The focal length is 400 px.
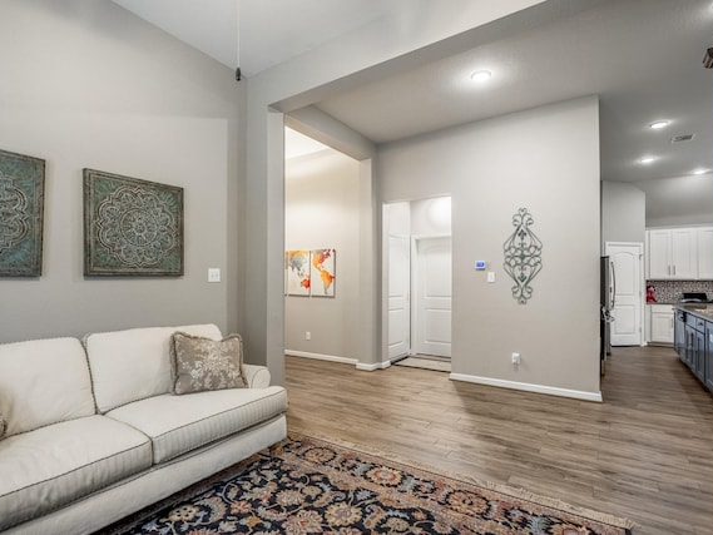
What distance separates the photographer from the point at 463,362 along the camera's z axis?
15.9 ft

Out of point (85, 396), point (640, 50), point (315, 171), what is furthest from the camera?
point (315, 171)

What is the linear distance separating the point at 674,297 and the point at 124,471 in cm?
932

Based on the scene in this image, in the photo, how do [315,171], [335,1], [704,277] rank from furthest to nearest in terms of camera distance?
1. [704,277]
2. [315,171]
3. [335,1]

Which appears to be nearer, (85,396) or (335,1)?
(85,396)

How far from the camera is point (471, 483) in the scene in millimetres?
2426

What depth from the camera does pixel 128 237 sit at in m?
2.88

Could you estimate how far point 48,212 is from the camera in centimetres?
248

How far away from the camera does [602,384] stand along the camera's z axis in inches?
190

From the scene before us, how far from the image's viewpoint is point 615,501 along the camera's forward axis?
229 centimetres

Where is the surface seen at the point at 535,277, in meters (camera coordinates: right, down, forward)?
(1.94, 0.11, 4.42)

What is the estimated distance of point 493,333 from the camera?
4.65 meters

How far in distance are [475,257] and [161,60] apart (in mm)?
3714

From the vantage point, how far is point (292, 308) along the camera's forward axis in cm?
644

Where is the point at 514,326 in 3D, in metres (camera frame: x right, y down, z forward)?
(1.75, 0.65, 4.53)

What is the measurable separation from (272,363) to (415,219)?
3675 mm

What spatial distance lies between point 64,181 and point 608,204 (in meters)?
8.24

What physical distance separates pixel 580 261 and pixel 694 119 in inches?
94.1

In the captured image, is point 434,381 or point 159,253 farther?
point 434,381

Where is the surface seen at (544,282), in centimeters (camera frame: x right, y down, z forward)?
(201, 16, 438)

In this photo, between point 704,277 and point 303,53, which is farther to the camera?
point 704,277

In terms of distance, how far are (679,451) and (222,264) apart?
3839 millimetres

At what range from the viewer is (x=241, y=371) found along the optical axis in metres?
2.82
